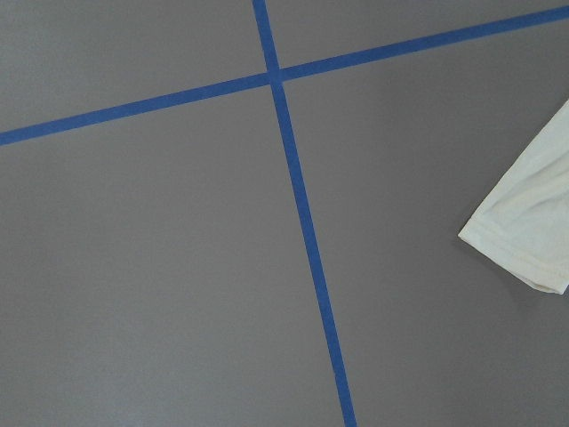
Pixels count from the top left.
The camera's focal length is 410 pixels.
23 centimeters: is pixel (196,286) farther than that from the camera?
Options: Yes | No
Yes
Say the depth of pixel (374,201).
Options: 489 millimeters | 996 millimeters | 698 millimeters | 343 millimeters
343 millimeters
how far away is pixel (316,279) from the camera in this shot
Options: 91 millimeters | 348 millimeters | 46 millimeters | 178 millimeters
348 millimeters
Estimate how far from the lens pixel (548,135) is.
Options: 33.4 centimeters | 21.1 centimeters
33.4 centimeters
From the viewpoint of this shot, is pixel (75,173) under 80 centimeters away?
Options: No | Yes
Yes
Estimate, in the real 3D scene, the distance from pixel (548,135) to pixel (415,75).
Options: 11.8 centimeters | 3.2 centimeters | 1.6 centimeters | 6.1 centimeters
11.8 centimeters
